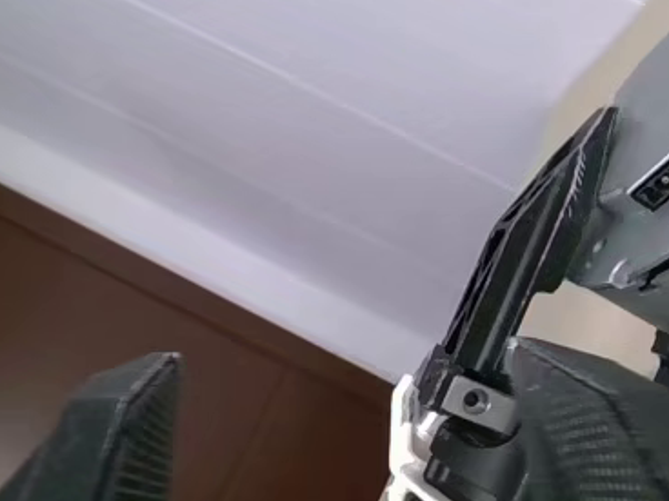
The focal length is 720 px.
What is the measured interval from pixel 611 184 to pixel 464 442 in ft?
0.229

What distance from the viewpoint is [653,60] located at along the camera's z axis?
188 millimetres

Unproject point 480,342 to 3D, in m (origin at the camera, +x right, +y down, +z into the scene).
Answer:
(0.035, 0.022, 0.173)

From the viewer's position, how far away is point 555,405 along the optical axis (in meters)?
0.089

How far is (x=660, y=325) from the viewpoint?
17.5cm

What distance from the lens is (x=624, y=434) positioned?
7.2 centimetres

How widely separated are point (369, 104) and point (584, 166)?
0.813 metres

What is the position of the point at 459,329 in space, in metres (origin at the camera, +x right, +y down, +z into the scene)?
(0.031, 0.020, 0.184)

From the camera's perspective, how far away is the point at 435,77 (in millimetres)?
889

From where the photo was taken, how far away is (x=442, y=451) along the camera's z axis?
0.179m

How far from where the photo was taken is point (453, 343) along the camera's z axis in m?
0.184

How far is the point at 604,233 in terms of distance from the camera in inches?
6.74

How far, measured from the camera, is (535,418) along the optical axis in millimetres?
96

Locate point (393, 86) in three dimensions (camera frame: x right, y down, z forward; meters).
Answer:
(0.073, -0.205, 0.927)
